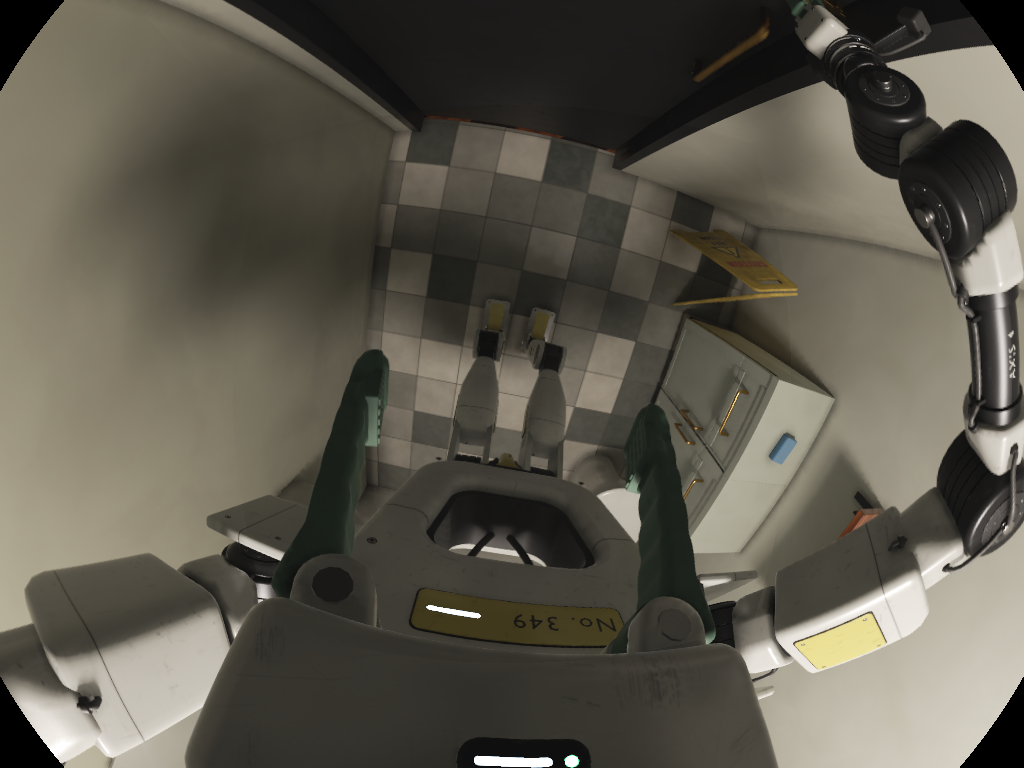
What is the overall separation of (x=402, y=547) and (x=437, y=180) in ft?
4.742

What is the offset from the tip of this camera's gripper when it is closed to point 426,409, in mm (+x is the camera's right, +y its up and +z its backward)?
(-441, -121, -1616)

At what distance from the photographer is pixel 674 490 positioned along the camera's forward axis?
0.388 ft

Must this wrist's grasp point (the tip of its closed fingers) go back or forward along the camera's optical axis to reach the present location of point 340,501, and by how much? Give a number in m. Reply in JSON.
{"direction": "back", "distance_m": 0.093}

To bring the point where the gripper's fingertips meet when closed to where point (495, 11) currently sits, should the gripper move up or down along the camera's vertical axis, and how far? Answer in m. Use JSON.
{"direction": "up", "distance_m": 0.724}

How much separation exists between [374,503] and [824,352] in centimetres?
231.7

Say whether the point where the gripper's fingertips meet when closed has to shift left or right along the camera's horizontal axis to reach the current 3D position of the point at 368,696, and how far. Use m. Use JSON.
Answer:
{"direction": "left", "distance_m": 0.021}

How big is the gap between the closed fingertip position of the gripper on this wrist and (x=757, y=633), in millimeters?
396

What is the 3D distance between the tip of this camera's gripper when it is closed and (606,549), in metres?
0.375

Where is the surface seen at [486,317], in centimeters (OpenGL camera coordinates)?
(-11.4, 29.6, -156.3)

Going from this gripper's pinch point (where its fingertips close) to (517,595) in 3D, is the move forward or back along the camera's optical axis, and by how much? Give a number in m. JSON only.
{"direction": "forward", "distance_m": 0.151}

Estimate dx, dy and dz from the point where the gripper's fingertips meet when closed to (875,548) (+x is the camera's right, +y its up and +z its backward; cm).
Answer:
(36.0, -15.2, -1.4)

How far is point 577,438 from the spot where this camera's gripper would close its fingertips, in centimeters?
172.7

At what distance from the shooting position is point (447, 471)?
0.604m

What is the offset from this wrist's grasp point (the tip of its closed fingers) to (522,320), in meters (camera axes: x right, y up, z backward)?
(0.047, 0.298, -1.412)

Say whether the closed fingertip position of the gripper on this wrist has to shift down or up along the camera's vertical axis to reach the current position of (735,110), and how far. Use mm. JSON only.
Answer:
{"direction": "up", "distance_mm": 545}

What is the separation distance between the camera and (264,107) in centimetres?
48.7

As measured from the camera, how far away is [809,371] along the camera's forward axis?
3.229 ft

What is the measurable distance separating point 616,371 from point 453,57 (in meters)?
1.464

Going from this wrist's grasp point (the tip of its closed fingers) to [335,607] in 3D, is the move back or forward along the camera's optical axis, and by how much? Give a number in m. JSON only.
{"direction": "back", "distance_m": 0.123}
